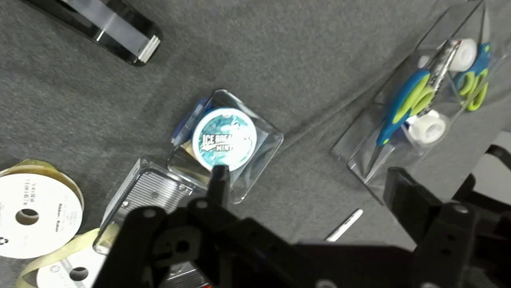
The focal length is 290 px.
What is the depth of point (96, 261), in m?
0.301
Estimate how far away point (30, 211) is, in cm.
28.4
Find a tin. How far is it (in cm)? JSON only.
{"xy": [224, 139], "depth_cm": 31.9}
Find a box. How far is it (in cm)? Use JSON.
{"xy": [254, 167], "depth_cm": 34.6}
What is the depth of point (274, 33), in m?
0.373
